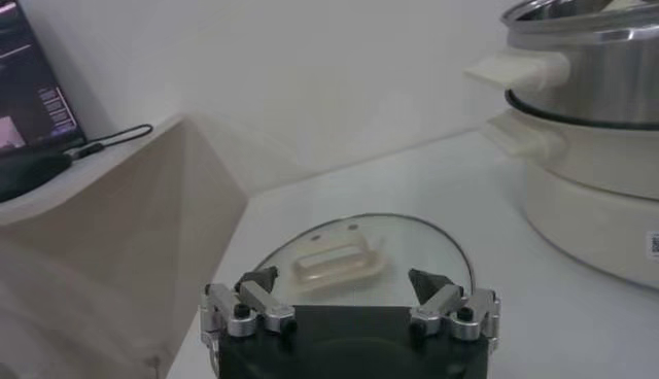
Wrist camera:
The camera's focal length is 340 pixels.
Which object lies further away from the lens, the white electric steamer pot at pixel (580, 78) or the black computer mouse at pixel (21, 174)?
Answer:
The black computer mouse.
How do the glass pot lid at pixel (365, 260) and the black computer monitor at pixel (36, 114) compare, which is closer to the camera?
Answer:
The glass pot lid.
